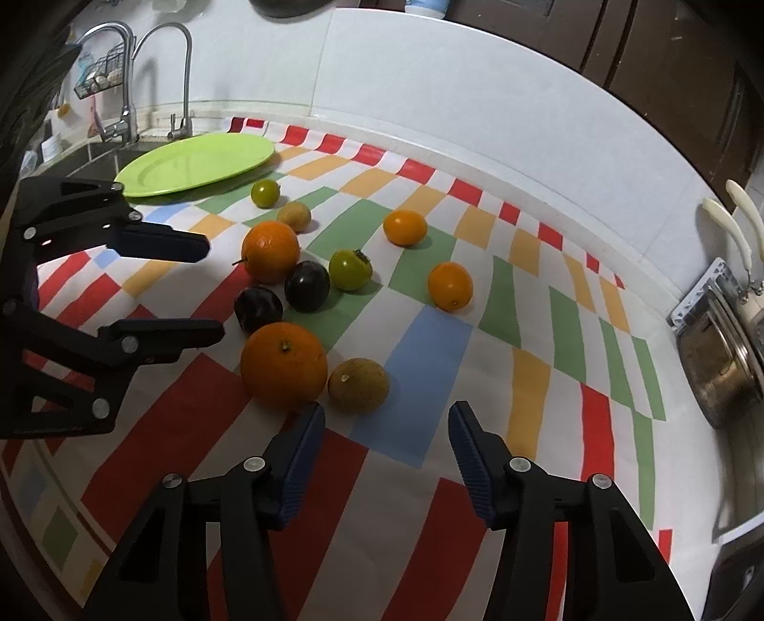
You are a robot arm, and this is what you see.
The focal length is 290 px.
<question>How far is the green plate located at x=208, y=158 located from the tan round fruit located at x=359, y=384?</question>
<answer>approx. 37.5 centimetres</answer>
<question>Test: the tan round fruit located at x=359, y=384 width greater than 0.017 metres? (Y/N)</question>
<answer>Y</answer>
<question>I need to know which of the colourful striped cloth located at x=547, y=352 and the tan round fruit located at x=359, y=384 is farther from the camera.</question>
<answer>the colourful striped cloth</answer>
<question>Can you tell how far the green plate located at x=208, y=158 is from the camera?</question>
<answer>approx. 29.1 centimetres</answer>
